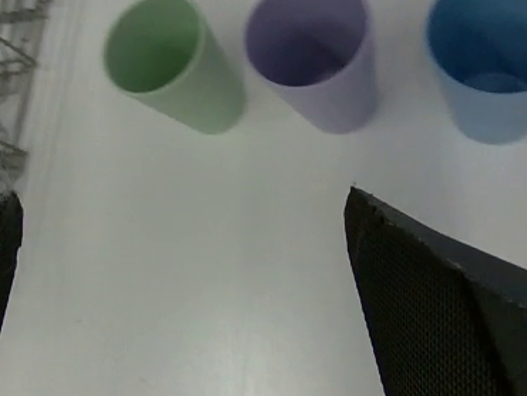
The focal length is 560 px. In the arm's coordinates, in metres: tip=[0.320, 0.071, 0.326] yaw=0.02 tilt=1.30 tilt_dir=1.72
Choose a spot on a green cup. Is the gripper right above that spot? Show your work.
Green cup: at (164, 57)
Where the gripper would land: (358, 305)
Offset right in the image ≈ -0.129 m
Offset up in the image ≈ 0.208 m
Image right, in the arm's axes = (cos(yaw), sin(yaw)) = (cos(0.02), sin(0.02)) = (1.000, 0.020)
Image up, in the arm's axes = (-sin(yaw), cos(yaw)) = (-0.020, 1.000)
Move = offset right · image right + offset up · image up = -0.129 · (1.000, 0.020) + 0.208 · (-0.020, 1.000) = (-0.133, 0.205) m
Target = tip + move = (0.320, 0.071) + (-0.133, 0.205) = (0.187, 0.276) m
Distance to move = √((-0.133)² + 0.205²) = 0.244 m
Lined up (within 0.02 m)? 0.244 ≥ 0.02, so no
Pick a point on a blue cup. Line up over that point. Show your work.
Blue cup: at (512, 26)
Where the gripper would land: (358, 305)
Offset right in the image ≈ 0.130 m
Offset up in the image ≈ 0.160 m
Image right, in the arm's axes = (cos(yaw), sin(yaw)) = (cos(0.02), sin(0.02)) = (1.000, 0.020)
Image up, in the arm's axes = (-sin(yaw), cos(yaw)) = (-0.020, 1.000)
Move = offset right · image right + offset up · image up = 0.130 · (1.000, 0.020) + 0.160 · (-0.020, 1.000) = (0.127, 0.163) m
Target = tip + move = (0.320, 0.071) + (0.127, 0.163) = (0.447, 0.234) m
Distance to move = √(0.127² + 0.163²) = 0.207 m
Already lined up (within 0.02 m)? 0.207 ≥ 0.02, so no
